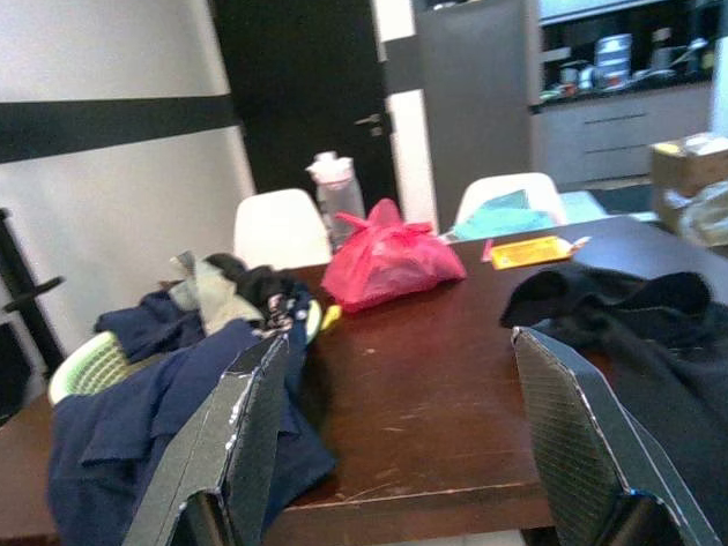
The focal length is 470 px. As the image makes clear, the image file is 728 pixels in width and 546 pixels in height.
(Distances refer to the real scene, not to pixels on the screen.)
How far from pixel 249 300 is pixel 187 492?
0.542 m

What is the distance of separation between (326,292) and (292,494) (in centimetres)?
49.5

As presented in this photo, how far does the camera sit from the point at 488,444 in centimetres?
44.5

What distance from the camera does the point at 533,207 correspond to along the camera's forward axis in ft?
4.446

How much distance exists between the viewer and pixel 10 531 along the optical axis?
1.528 feet

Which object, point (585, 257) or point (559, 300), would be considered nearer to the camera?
point (559, 300)

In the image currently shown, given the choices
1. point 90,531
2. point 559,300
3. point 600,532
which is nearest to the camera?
point 600,532

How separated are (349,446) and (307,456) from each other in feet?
0.269

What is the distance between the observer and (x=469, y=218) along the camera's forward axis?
1.348m

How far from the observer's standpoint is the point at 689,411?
372mm

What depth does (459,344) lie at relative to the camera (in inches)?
24.23

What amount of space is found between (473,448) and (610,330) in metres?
0.182

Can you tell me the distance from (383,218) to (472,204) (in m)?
0.685

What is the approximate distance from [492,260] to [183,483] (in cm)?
81.4

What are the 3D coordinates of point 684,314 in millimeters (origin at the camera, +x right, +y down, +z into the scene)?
(295, 38, 426)

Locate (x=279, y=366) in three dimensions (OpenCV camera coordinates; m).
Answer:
(-0.018, 0.020, 0.102)

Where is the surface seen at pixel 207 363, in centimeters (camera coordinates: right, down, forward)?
(-14.3, 8.2, 42.9)

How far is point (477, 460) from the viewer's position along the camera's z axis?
0.429 m

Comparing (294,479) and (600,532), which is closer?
(600,532)

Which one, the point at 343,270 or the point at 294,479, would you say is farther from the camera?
the point at 343,270

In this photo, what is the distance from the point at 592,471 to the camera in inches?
2.87

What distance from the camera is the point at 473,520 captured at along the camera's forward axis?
1.273ft

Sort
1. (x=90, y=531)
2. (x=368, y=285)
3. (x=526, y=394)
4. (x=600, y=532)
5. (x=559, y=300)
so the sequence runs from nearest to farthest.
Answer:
(x=600, y=532) < (x=526, y=394) < (x=90, y=531) < (x=559, y=300) < (x=368, y=285)
